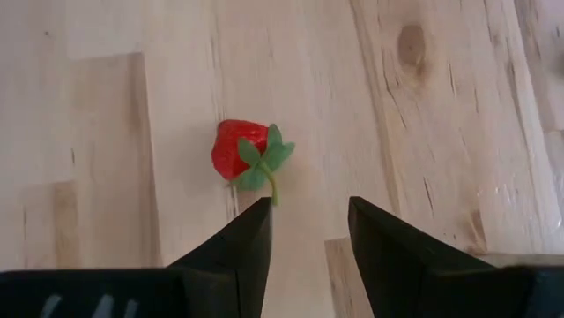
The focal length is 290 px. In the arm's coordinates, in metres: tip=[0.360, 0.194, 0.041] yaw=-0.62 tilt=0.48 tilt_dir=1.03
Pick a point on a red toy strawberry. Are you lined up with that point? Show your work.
Red toy strawberry: at (249, 153)
Going straight down, the gripper lands at: (310, 204)
Gap right in the picture ~ -0.028 m
Gap up in the picture ~ 0.024 m
Picture right, in the arm's axes = (cos(yaw), sin(yaw)) = (cos(-0.62), sin(-0.62)) = (0.814, -0.581)
Picture up, in the arm's axes = (-sin(yaw), cos(yaw)) = (0.581, 0.814)
Move = gap right * picture right + gap up * picture up = -0.028 * (0.814, -0.581) + 0.024 * (0.581, 0.814) = (-0.009, 0.036) m
Goal = tip + move = (0.360, 0.194) + (-0.009, 0.036) = (0.351, 0.230) m
Distance to move = sqrt((-0.009)**2 + 0.036**2) = 0.037 m
Lined up (within 0.02 m)? 0.037 >= 0.02, so no
